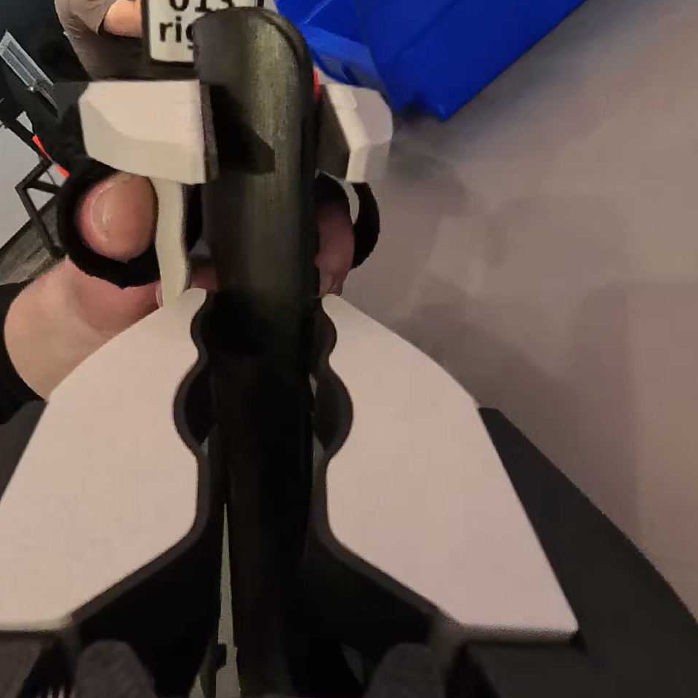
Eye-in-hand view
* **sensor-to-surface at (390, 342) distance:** 11.2 cm
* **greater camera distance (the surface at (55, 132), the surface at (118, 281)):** the surface at (55, 132)
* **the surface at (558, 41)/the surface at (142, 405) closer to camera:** the surface at (142, 405)
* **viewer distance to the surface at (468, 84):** 33.8 cm
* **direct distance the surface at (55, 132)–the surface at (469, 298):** 223.5 cm
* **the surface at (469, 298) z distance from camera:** 25.1 cm
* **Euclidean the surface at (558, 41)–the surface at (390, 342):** 28.8 cm
